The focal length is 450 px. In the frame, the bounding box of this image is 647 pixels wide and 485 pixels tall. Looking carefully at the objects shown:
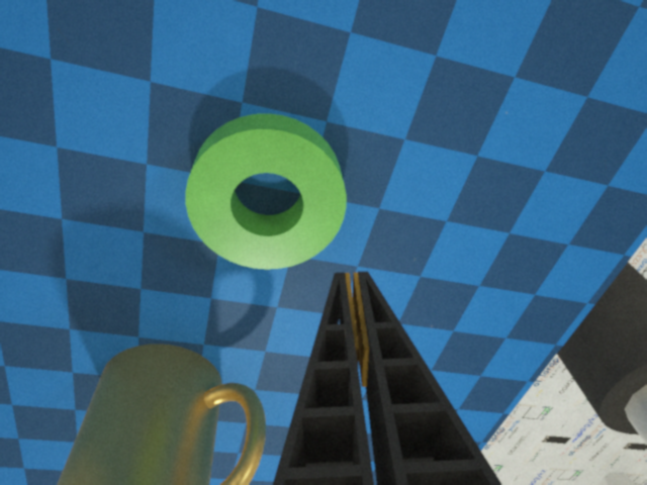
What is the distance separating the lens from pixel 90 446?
0.704ft

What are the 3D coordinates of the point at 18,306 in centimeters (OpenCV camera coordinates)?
(-16.4, 3.4, 24.1)

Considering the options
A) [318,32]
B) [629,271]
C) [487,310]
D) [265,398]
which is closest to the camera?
[318,32]

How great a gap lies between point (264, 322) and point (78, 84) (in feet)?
0.498

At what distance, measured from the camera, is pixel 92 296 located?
24.1 cm

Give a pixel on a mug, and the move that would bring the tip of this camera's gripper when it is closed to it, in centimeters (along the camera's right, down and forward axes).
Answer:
[160,422], offset (-9.0, 7.6, 9.2)

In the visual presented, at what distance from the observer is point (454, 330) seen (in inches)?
10.98

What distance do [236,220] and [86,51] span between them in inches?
3.44

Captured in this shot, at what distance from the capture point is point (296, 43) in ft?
0.584

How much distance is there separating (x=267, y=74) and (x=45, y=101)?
9.1 centimetres

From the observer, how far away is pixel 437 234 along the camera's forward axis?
9.31 inches

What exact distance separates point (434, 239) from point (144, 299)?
16.0 centimetres

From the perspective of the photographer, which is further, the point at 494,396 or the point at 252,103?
the point at 494,396

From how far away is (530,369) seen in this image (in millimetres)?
307

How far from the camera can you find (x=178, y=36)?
17.3 centimetres

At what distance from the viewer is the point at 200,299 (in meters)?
0.248

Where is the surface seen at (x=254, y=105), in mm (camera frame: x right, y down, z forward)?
(-29, -58, 190)

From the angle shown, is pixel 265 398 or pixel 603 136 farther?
pixel 265 398
